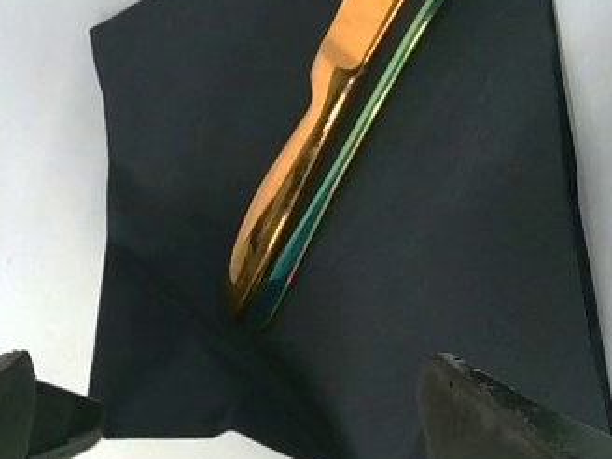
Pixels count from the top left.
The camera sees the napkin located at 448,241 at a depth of 23 centimeters.
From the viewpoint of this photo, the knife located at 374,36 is 24 centimeters away.
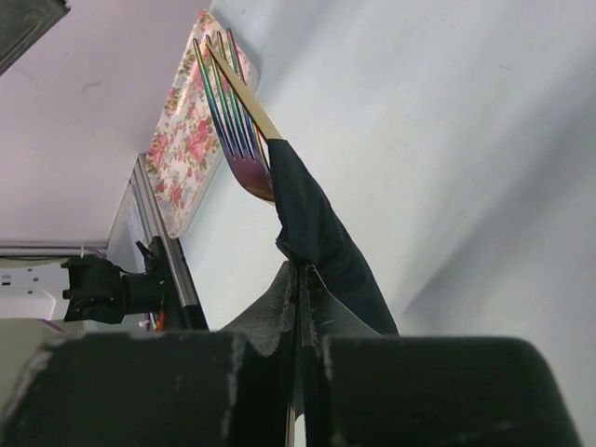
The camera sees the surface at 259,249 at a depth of 42 centimeters.
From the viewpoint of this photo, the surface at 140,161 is 75 centimeters away.
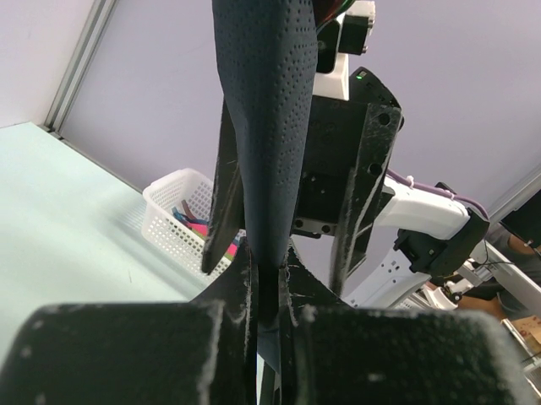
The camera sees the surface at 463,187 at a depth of 87 centimeters.
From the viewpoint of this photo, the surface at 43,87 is 76 centimeters away.
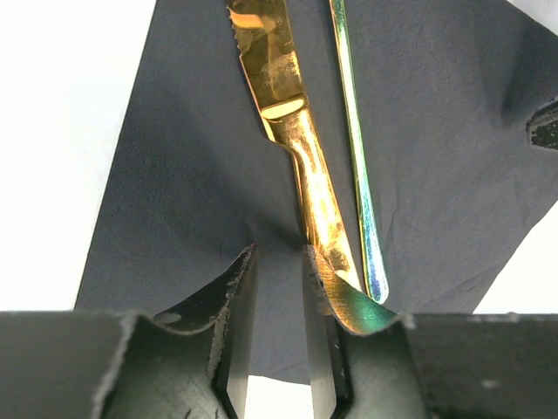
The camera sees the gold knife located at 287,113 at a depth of 13 centimeters.
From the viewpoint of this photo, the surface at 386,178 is 15 centimeters away.
